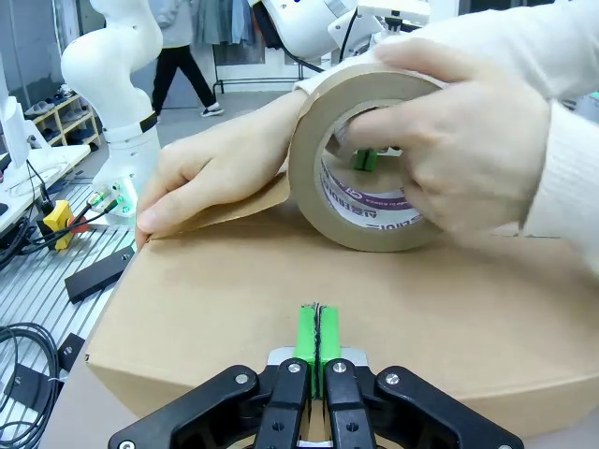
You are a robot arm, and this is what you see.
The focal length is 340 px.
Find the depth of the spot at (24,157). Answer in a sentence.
In camera coordinates, the spot at (24,157) has a depth of 611 mm.

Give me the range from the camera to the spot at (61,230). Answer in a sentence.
The spot at (61,230) is at a depth of 561 mm.

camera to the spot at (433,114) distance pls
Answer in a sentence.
Measured from the camera, the spot at (433,114) is 149 mm away.

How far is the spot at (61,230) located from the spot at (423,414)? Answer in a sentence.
A string stretched from the spot at (61,230) to the spot at (423,414) would measure 704 mm.

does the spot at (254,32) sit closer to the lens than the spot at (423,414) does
nope

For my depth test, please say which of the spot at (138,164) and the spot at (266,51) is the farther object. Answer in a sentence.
Depth comparison of the spot at (138,164) and the spot at (266,51): the farther is the spot at (266,51).

